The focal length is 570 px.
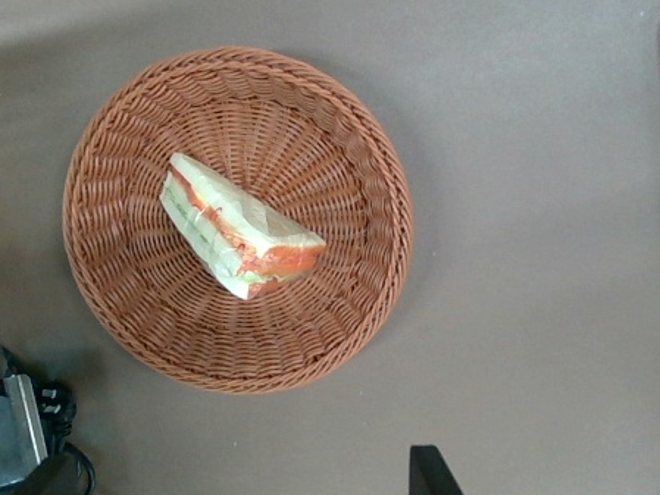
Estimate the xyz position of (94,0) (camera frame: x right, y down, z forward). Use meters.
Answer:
(-0.203, -0.213, 0.492)

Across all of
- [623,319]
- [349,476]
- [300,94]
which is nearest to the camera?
[300,94]

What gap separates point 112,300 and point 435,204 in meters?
0.30

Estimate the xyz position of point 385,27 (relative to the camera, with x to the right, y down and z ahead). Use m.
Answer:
(0.048, -0.190, 0.494)

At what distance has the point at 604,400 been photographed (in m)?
0.57

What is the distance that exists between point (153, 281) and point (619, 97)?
1.485ft

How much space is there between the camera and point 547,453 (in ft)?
1.90

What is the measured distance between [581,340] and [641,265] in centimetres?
9.0

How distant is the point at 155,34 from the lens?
497 mm

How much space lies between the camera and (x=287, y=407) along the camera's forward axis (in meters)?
0.57

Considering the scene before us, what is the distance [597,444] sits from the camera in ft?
1.89

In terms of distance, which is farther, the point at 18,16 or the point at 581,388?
the point at 581,388

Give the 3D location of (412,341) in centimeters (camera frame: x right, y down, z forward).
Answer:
(8.0, 9.2, 55.4)

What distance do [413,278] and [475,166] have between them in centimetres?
11.7

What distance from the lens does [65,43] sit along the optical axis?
1.637ft

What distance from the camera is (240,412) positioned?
57.2 cm

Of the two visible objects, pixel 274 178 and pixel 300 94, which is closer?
pixel 300 94

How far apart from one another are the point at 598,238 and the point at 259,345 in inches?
13.12

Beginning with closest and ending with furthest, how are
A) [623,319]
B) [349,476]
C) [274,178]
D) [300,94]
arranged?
[300,94] → [274,178] → [623,319] → [349,476]

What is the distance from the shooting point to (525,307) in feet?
1.79

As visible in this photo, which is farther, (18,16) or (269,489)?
(269,489)

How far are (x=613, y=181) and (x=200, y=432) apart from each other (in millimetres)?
468

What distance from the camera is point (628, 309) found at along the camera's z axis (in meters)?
0.55
